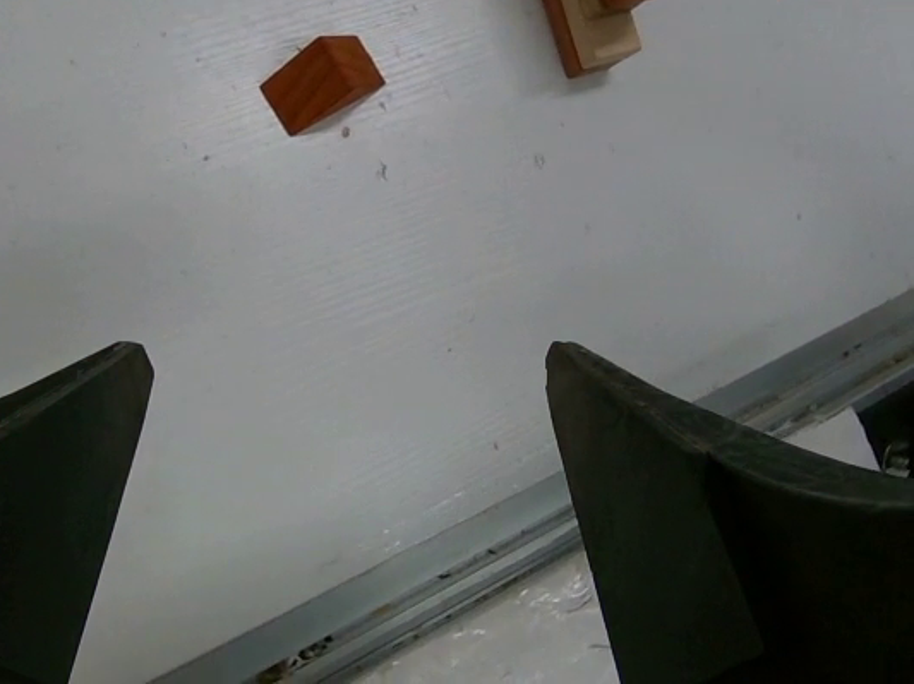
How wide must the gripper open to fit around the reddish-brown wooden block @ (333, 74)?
I'd estimate 3.2 cm.

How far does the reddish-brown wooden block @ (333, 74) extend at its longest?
Approximately 5.6 cm.

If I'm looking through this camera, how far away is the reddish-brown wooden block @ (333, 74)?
The depth is 30.9 cm.

